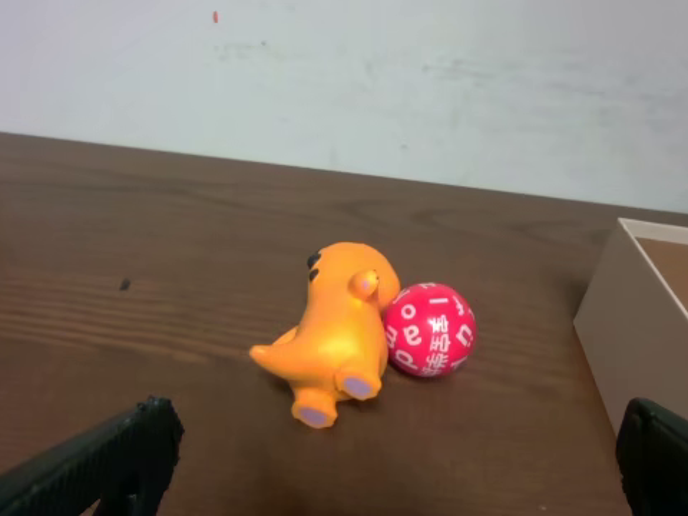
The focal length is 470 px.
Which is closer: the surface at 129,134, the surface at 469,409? surface at 469,409
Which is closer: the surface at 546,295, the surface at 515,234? surface at 546,295
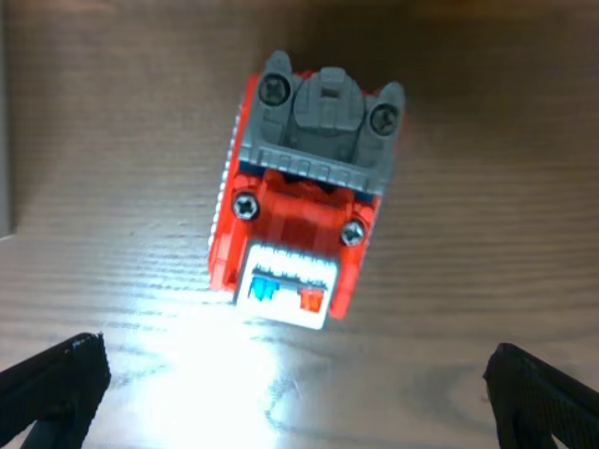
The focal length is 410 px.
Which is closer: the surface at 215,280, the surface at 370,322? surface at 215,280
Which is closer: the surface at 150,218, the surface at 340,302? surface at 340,302
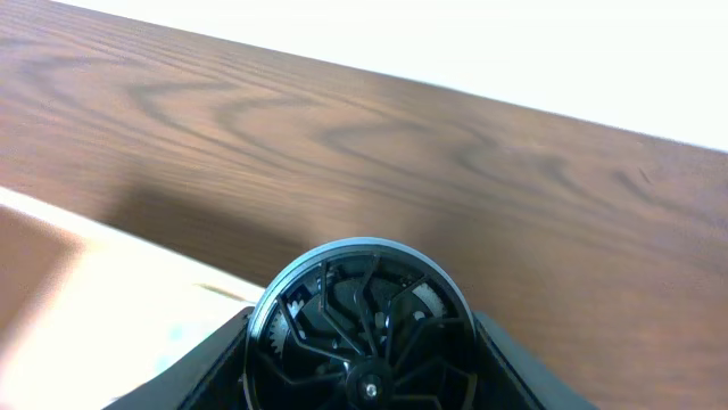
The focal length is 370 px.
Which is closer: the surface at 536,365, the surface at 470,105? surface at 536,365
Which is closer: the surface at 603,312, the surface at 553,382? surface at 553,382
